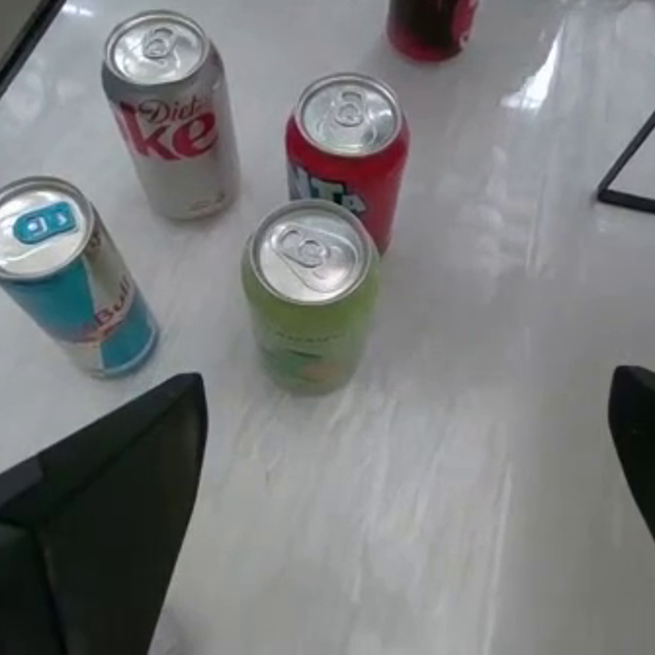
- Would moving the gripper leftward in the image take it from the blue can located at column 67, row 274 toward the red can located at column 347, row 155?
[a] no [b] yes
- a
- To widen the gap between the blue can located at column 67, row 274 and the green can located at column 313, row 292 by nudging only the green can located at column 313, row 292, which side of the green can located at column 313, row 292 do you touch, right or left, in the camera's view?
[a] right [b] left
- b
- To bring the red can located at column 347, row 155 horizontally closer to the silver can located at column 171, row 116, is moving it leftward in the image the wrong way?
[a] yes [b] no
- b
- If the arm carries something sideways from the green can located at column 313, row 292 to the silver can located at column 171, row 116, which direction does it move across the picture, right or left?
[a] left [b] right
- a
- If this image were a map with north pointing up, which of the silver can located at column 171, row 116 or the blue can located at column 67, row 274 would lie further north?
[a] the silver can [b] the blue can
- a
